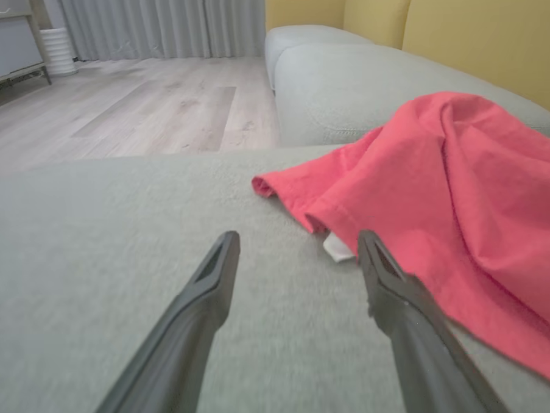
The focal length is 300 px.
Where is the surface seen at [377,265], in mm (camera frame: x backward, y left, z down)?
(-86, -31, 18)

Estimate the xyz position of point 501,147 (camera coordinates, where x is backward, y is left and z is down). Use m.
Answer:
(-0.211, -0.170, -0.045)

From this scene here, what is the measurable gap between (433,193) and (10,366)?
0.26 metres

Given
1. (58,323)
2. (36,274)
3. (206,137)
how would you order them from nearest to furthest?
1. (58,323)
2. (36,274)
3. (206,137)

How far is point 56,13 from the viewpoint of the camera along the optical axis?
9.780 ft

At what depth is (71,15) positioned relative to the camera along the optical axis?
308.1 cm

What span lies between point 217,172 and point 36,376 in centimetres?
20.9

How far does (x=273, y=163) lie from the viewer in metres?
0.32

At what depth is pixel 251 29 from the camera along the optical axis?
125.82 inches

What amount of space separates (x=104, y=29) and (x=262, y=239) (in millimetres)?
3879

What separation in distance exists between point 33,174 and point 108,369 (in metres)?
0.29

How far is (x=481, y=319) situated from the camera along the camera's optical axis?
0.486 feet

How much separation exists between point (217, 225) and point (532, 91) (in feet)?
2.87

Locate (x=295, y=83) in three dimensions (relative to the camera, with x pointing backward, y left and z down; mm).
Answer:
(-863, -61, -352)

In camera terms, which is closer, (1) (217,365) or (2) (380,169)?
(1) (217,365)

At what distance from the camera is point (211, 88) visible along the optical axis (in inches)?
86.01

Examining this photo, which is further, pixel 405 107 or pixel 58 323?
pixel 405 107

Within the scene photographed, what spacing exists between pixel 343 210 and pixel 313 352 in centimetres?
8.3

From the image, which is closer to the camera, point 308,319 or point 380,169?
point 308,319

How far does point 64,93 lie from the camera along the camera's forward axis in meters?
2.17

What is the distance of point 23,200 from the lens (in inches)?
11.46

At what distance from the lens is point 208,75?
2547 millimetres

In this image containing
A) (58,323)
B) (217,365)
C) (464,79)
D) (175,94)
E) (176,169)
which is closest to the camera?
(217,365)
